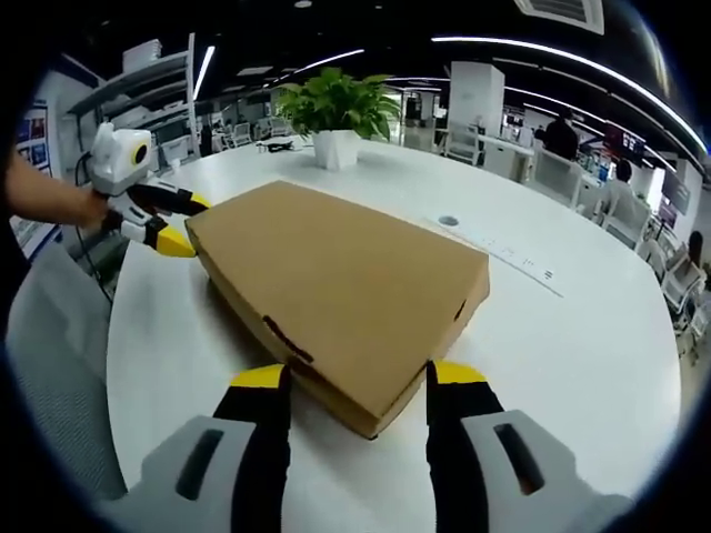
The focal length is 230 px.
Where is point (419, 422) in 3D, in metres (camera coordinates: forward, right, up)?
(0.151, 0.050, -0.128)

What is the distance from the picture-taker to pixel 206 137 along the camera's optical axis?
2062 mm

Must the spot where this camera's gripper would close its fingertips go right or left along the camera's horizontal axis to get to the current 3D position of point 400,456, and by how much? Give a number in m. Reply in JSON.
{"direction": "right", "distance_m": 0.021}

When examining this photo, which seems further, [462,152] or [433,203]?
[462,152]

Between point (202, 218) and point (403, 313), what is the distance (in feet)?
0.777

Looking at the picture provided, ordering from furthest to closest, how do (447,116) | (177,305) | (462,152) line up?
(447,116) → (462,152) → (177,305)

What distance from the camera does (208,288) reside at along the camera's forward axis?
0.274m

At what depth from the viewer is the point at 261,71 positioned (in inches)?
181.80

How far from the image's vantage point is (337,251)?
167 millimetres

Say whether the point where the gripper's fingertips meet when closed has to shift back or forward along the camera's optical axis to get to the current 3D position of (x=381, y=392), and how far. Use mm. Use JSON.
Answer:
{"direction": "back", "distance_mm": 41}

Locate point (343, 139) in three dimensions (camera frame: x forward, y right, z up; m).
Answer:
(0.637, -0.039, 0.371)

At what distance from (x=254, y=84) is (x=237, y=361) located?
25.463ft

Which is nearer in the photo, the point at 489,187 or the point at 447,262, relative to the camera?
the point at 447,262

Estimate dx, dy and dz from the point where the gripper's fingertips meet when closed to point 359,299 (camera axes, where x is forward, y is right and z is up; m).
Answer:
(0.003, -0.010, 0.035)

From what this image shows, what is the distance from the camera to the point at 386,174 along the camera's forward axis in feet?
2.125

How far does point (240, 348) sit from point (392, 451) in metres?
0.171

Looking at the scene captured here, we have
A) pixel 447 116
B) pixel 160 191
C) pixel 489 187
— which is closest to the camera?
pixel 160 191

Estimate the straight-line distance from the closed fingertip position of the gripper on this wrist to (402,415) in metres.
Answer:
0.078

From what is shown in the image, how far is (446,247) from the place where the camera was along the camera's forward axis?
6.68 inches

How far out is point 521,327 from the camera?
0.219 meters

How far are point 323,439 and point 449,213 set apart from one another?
440mm

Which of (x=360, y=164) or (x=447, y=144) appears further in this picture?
(x=447, y=144)

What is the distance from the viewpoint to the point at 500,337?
0.696 ft

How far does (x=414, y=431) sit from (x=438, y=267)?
0.130m

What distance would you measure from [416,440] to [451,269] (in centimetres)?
13.4

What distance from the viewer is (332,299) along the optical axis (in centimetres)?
13.1

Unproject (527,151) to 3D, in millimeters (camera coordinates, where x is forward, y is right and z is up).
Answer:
(2178, 2194, 1434)
